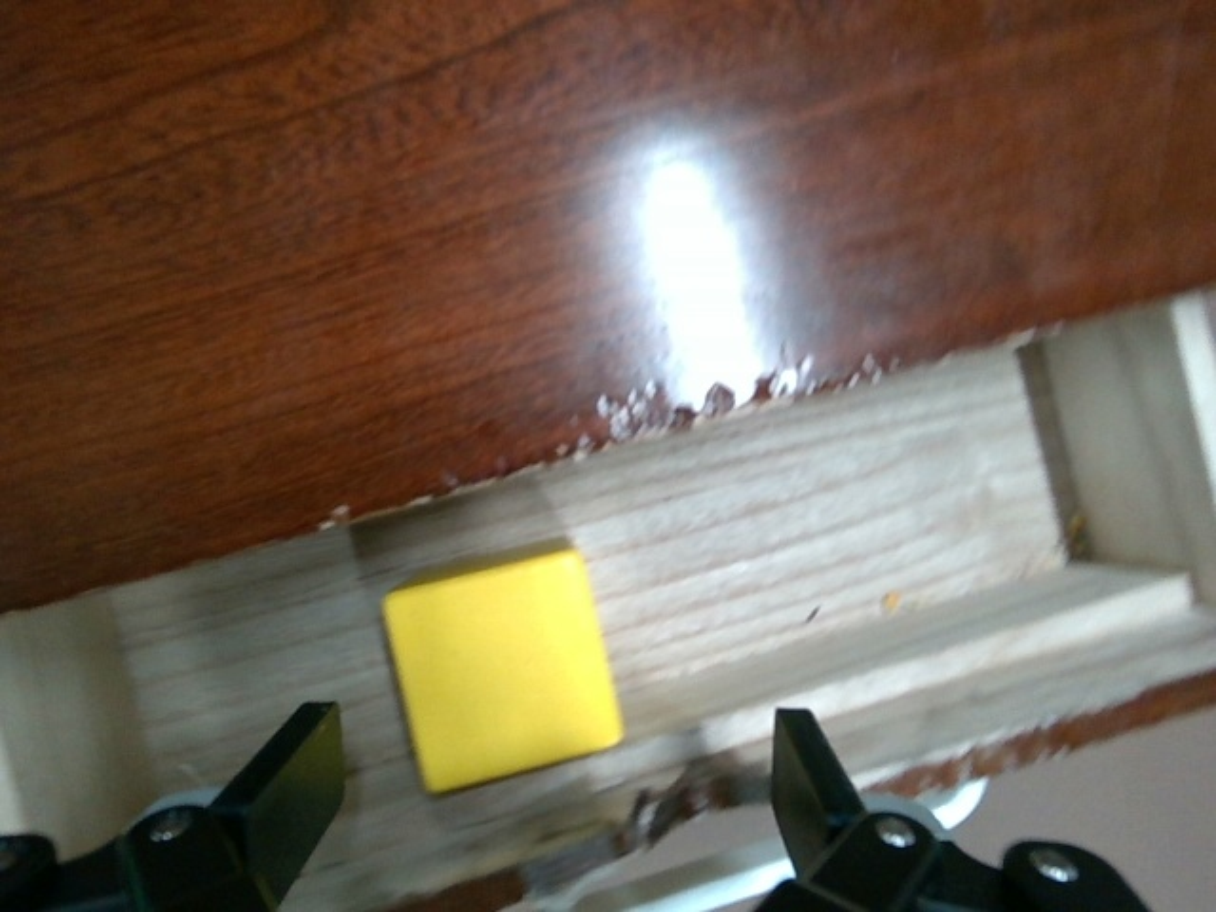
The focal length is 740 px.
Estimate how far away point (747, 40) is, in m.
0.151
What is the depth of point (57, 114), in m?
0.139
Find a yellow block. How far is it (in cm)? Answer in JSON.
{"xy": [498, 665], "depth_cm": 18.0}
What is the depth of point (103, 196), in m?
0.139
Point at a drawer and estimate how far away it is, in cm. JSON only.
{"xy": [855, 513], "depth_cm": 24.1}
